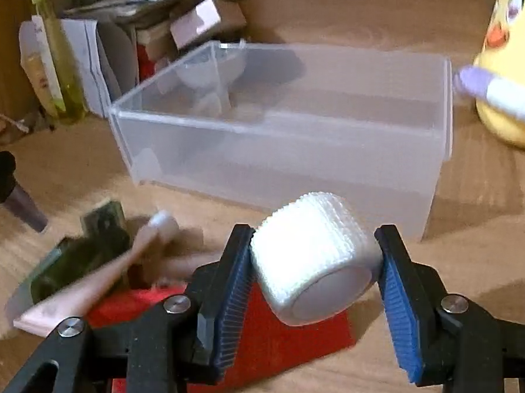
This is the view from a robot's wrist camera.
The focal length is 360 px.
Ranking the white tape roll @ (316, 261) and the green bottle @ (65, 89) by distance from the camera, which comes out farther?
the green bottle
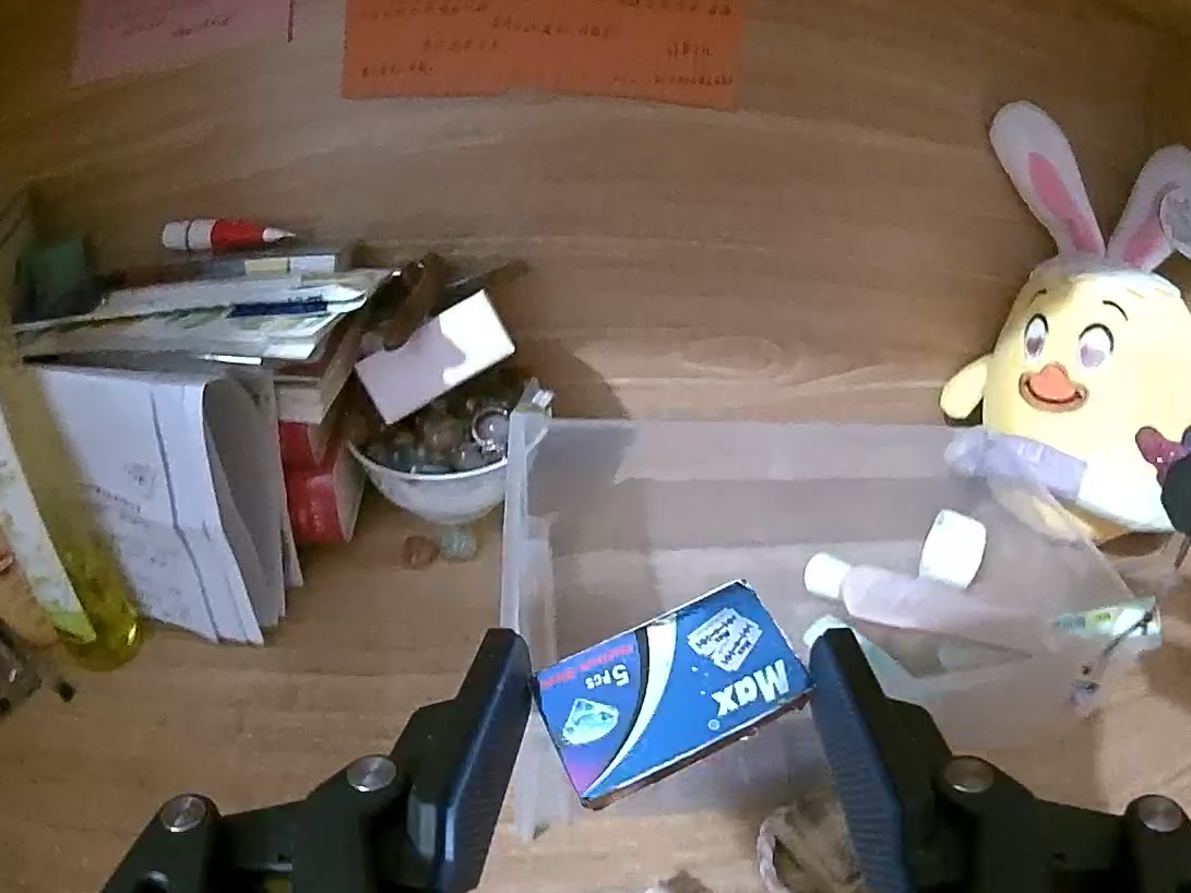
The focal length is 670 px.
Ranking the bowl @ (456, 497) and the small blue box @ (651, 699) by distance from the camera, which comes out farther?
the bowl
